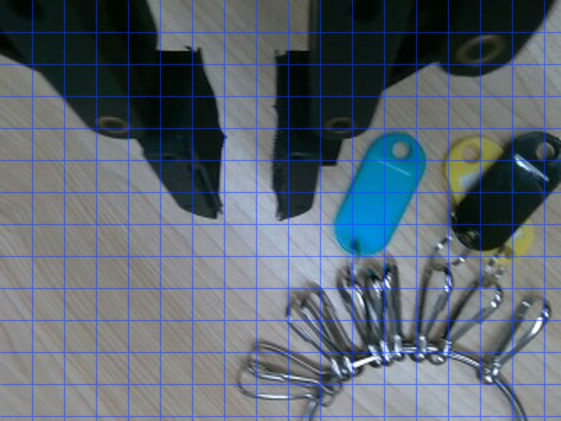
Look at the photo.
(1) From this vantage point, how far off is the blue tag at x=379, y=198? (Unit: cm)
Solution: 14.0
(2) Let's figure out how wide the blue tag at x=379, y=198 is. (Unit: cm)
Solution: 2.2
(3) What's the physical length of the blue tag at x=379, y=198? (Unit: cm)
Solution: 4.8
